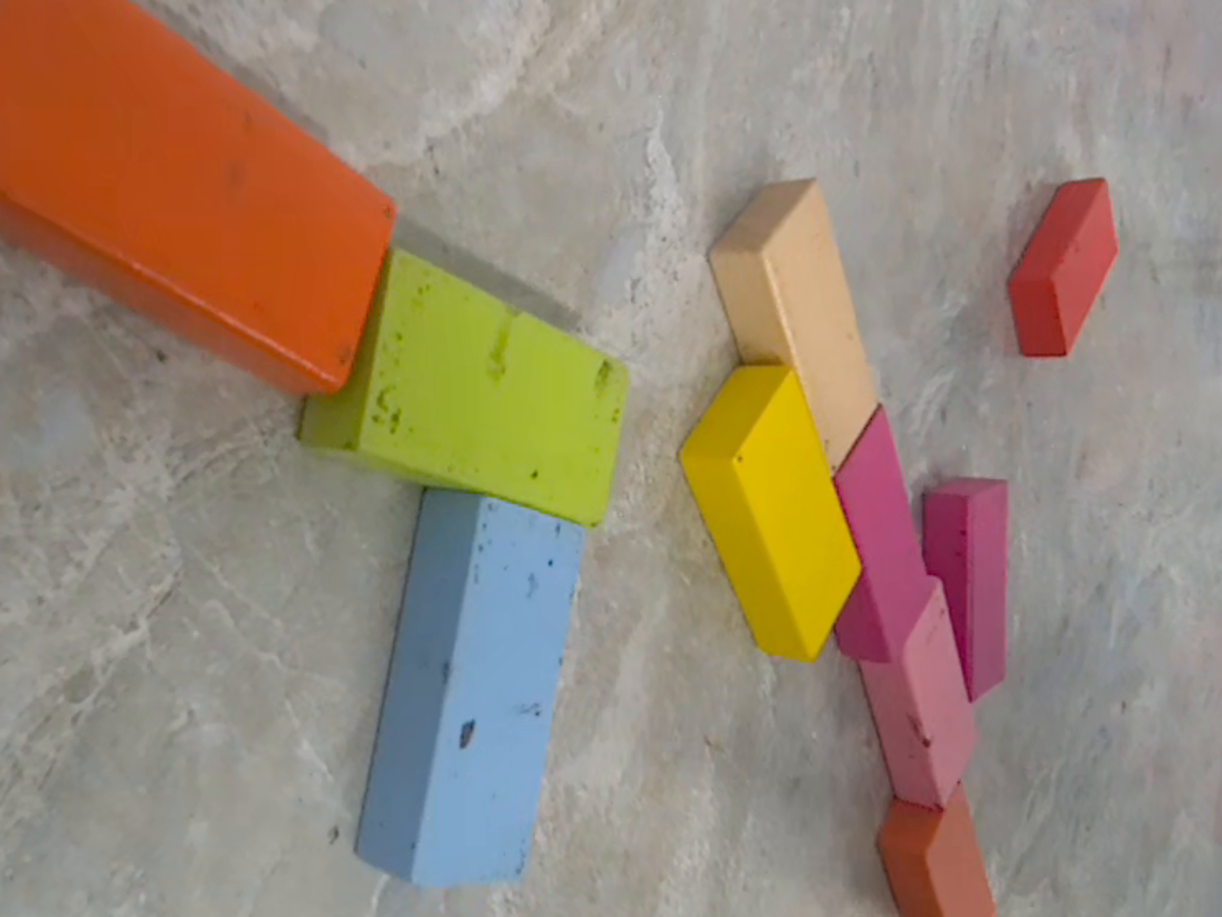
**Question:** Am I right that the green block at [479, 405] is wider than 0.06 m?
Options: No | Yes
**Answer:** No

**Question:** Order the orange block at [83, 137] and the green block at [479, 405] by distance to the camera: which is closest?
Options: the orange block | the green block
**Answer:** the orange block

